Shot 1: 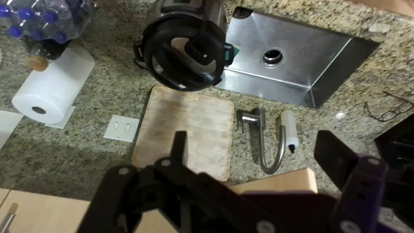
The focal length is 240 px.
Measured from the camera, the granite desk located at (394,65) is 87.1 centimetres away.
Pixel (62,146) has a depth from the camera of 89.5 centimetres.
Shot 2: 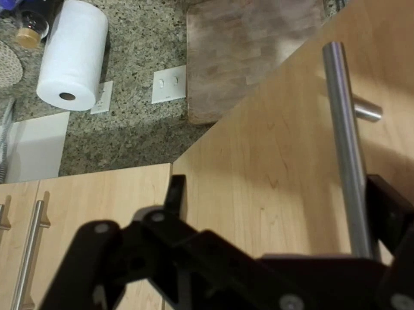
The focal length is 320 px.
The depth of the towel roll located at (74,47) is 89.1 centimetres.
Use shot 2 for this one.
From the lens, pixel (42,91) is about 88.5 centimetres away.
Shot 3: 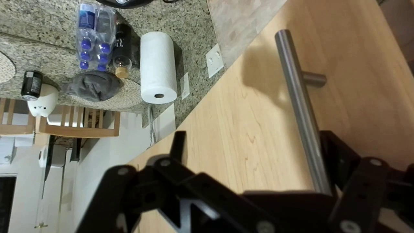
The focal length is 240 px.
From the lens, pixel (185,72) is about 114.6 centimetres away.
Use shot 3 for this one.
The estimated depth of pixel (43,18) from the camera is 92.6 centimetres.
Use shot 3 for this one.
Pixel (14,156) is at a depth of 361.0 centimetres.
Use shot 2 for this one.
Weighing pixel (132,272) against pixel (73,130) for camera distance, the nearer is pixel (132,272).
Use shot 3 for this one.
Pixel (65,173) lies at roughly 363.5 centimetres from the camera.
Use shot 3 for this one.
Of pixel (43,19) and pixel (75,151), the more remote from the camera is pixel (75,151).
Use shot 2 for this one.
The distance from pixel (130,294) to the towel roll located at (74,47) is 71.4 centimetres.
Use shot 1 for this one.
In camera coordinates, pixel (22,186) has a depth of 78.9 centimetres.
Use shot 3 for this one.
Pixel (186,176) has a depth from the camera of 10.2 centimetres.
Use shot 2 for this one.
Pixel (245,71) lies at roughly 83.3 centimetres from the camera.
